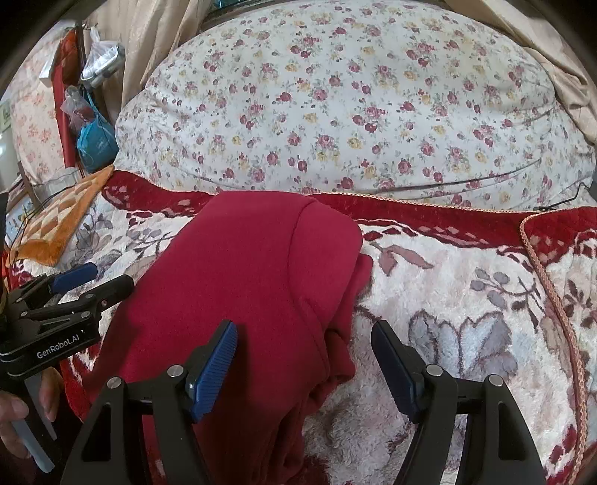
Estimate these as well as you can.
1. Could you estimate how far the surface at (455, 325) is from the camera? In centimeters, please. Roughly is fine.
17 centimeters.
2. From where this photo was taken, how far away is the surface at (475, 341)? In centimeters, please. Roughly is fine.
15 centimeters.
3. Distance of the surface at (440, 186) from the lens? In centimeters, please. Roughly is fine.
35 centimeters.
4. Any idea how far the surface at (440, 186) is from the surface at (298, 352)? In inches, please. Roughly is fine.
16 inches.
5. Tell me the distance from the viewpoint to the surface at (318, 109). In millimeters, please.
382 millimeters.
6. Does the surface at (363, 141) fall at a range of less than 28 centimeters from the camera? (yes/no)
No.
